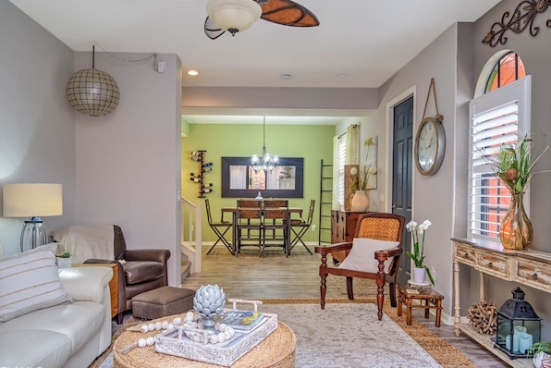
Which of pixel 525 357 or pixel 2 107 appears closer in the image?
pixel 525 357

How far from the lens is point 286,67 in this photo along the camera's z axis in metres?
4.67

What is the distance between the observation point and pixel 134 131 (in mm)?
4229

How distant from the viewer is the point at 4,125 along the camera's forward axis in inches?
117

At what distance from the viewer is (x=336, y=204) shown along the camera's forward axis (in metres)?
8.10

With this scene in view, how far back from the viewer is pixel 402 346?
9.28ft

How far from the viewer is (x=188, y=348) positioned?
1.69 m

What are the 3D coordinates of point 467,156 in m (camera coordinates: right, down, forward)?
(1.69, -0.24, 3.34)

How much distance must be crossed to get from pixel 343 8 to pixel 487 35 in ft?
4.00

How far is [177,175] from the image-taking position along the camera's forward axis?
14.4ft

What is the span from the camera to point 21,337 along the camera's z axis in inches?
72.0

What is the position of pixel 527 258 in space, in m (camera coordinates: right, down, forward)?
(1.49, 0.44, 2.24)

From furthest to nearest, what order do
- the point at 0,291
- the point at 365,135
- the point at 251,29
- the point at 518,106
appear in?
the point at 365,135 → the point at 251,29 → the point at 518,106 → the point at 0,291

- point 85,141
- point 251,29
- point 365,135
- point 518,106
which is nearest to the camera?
point 518,106

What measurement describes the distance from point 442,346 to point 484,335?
12.2 inches

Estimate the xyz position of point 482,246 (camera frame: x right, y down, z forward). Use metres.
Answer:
(1.47, 0.44, 2.70)

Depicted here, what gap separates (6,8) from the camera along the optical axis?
301 cm

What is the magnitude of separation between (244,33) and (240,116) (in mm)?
4078

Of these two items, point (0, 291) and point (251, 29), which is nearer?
point (0, 291)

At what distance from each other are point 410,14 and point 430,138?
1.20 meters

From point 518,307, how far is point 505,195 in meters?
0.86

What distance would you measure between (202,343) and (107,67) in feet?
11.6

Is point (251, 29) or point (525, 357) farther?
point (251, 29)
